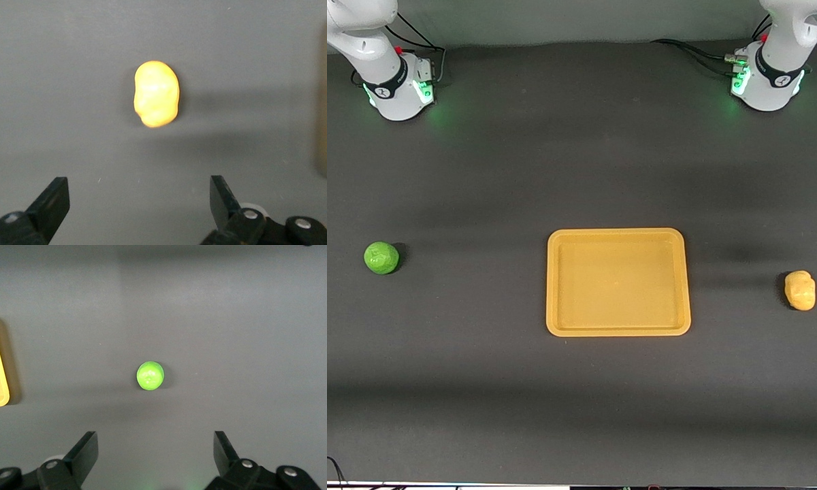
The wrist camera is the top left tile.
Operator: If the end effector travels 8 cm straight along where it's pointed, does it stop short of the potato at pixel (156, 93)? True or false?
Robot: True.
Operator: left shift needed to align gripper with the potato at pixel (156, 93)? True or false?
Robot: False.
